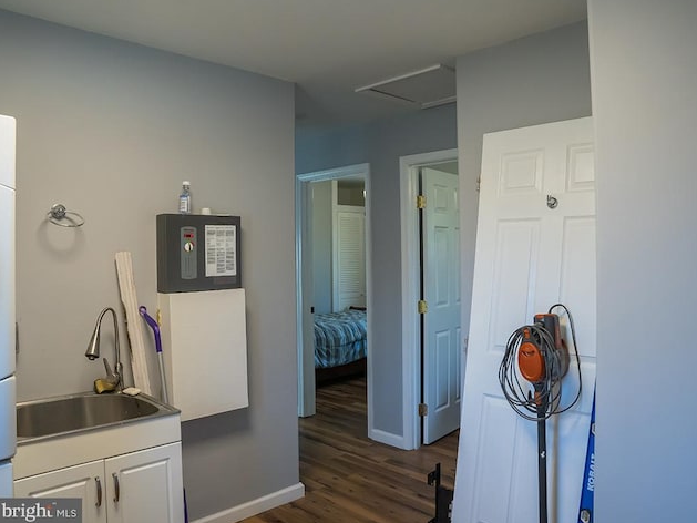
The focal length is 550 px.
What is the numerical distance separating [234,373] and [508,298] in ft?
4.77

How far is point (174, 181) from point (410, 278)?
6.68 feet

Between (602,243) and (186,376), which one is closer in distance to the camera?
(602,243)

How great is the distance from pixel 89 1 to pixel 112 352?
155 centimetres

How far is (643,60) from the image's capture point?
5.42 ft

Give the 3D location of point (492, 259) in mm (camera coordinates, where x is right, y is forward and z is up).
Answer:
(682, 2621, 8)

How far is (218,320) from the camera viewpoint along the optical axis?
2.86m

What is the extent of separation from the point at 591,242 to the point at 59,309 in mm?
2351

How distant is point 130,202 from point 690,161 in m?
2.36

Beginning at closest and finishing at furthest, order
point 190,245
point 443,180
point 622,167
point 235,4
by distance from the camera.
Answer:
point 622,167, point 235,4, point 190,245, point 443,180

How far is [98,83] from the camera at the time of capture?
8.63 feet

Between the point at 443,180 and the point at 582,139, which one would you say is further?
the point at 443,180

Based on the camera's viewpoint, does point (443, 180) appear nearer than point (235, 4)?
No

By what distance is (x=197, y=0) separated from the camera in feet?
7.50

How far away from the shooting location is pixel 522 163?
8.52 feet

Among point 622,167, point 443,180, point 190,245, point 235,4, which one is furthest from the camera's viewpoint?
point 443,180

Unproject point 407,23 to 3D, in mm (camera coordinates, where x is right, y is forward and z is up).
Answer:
(272, 2567, 1103)

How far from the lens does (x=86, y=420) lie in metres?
2.50

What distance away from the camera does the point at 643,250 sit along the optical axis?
1655 mm

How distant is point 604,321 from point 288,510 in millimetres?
2322

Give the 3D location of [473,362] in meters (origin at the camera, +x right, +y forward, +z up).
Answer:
(0.60, 2.63, -0.48)

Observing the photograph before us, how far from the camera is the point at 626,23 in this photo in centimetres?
169

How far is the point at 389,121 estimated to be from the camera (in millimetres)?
4376
